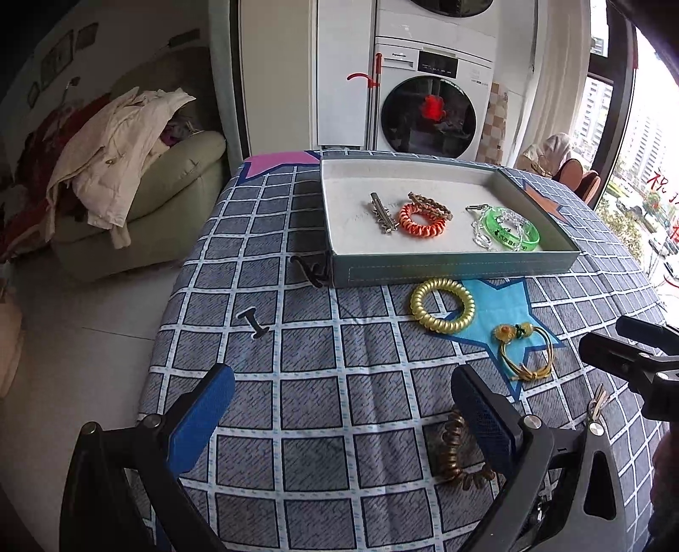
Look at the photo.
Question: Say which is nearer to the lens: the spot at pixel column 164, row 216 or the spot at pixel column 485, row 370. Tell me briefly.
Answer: The spot at pixel column 485, row 370 is nearer the lens.

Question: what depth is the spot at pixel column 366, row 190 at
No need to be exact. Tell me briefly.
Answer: It's roughly 32 cm from the lens.

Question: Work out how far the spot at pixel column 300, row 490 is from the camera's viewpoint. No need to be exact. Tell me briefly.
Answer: Approximately 12 cm.

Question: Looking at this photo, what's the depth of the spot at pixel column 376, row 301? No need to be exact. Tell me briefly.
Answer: 21 cm, roughly.

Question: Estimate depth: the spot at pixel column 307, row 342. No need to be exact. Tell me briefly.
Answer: Roughly 18 cm from the viewpoint.

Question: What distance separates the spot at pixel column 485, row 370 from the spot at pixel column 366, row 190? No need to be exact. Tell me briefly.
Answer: Best guess: 26 cm.

